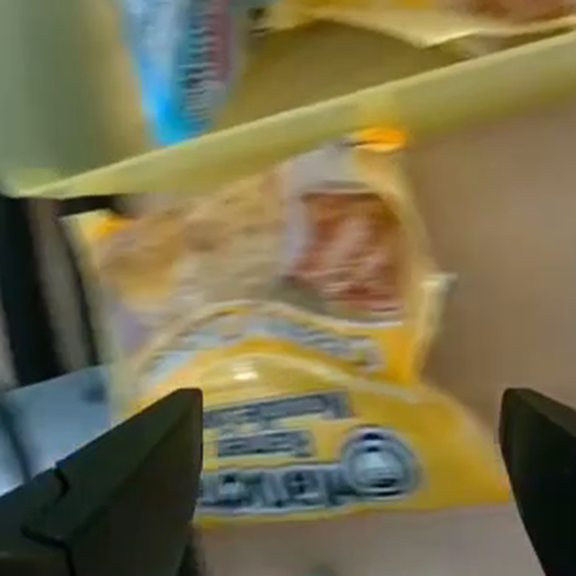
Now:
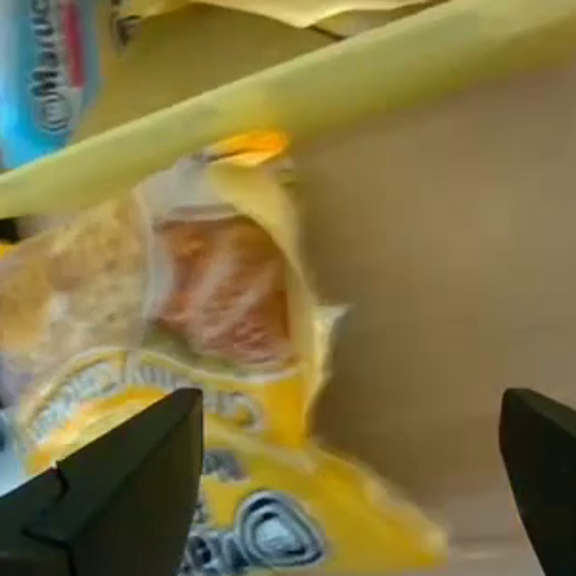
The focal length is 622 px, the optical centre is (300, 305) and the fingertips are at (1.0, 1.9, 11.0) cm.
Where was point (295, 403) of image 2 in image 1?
[404, 351]
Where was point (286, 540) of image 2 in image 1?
[382, 471]
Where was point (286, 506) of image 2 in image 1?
[386, 440]
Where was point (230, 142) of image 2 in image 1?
[365, 133]
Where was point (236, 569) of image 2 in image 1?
[331, 499]
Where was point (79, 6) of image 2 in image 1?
[229, 16]
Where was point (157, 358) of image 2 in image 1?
[283, 310]
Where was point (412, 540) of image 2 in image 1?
[491, 475]
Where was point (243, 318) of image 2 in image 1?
[371, 274]
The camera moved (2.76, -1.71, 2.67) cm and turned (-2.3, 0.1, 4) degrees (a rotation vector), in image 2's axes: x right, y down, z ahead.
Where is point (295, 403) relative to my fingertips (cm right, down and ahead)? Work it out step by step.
Match in image 1: (404, 351)
Lens distortion: small
With the camera's turn undone = (404, 351) rotated by (2.3, -0.1, -4) degrees = (405, 319)
Parallax in x = 405 − 295 = 110 px
Pixels from centre = 405 − 300 = 105 px
Depth = (focal length × move right − pixels from centre × move ahead) / parallax = (622 × 2.76 − 105 × 2.67) / 110 = (1716.72 − 280.35) / 110 = 1436.37 / 110 = 13.1 cm
Right of the camera = (x − centre x) × depth / focal length = (295 − 300) × 13.1 / 622 = -0.1 cm
Down from the camera = (y − centre y) × depth / focal length = (403 − 305) × 13.1 / 622 = 2.1 cm
Offset = (right, down, depth) − fingertips = (-0.1, 2.1, 13.1) − (1.0, 1.9, 11.0) = (-1.1, 0.2, 2.1) cm
Between the fingers? no
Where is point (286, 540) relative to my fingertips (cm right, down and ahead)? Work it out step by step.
Match in image 1: (382, 471)
Lens distortion: small
With the camera's turn undone = (382, 471) rotated by (2.3, -0.1, -4) degrees = (391, 439)
Parallax in x = 391 − 286 = 105 px
Pixels from centre = 391 − 300 = 91 px
Depth = (focal length × move right − pixels from centre × move ahead) / parallax = (622 × 2.76 − 91 × 2.67) / 105 = (1716.72 − 242.97) / 105 = 1473.75 / 105 = 14.0 cm
Right of the camera = (x − centre x) × depth / focal length = (286 − 300) × 14.0 / 622 = -0.3 cm
Down from the camera = (y − centre y) × depth / focal length = (540 − 305) × 14.0 / 622 = 5.3 cm
Offset = (right, down, depth) − fingertips = (-0.3, 5.3, 14.0) − (1.0, 1.9, 11.0) = (-1.3, 3.4, 3.0) cm
Between the fingers? no
